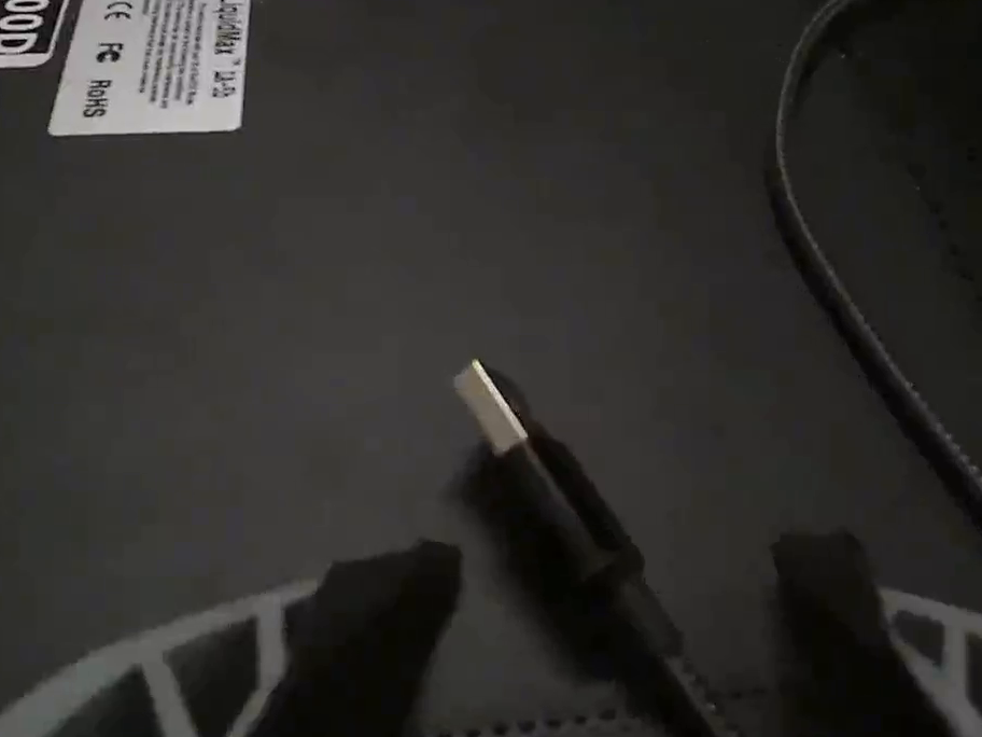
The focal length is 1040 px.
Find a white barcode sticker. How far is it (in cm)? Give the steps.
Location: (157, 54)
Opposite edges: (78, 20), (249, 32)
Size in pixels = √((249 - 78)² + (32 - 20)²) = 171 px
Real size ≈ 3.1 cm
Depth = focal length × real size / size in pixels = 1040 × 3.1 / 171 = 18.9 cm
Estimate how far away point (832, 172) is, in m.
0.183
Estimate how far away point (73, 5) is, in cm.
18.3
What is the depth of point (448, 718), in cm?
11.1
